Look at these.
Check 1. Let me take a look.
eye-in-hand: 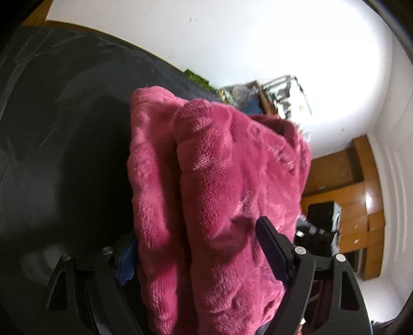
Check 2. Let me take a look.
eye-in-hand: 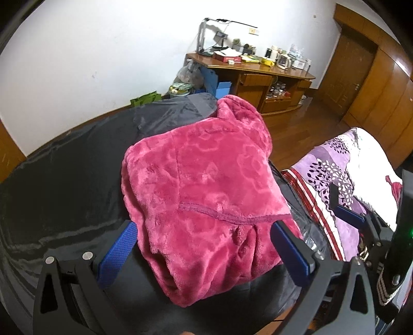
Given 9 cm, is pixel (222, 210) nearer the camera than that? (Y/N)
N
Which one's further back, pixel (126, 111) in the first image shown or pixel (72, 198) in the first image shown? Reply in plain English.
Pixel (126, 111) in the first image shown.
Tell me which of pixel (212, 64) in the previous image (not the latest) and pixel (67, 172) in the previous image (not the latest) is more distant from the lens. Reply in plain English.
Pixel (212, 64) in the previous image (not the latest) is the more distant one.
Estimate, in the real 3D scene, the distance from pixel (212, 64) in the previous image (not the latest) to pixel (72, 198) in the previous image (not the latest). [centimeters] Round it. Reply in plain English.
My estimate is 164 cm.
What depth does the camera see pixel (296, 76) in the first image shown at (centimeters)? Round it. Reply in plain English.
I'd estimate 132 cm.
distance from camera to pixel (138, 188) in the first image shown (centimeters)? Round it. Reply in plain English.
Pixel (138, 188) in the first image shown sits about 9 cm away.
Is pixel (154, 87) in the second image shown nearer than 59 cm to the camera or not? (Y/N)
N
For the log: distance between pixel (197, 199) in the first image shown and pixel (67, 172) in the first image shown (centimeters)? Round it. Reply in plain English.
Close to 14 cm.
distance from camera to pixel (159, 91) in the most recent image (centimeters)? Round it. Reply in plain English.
It's 154 cm away.
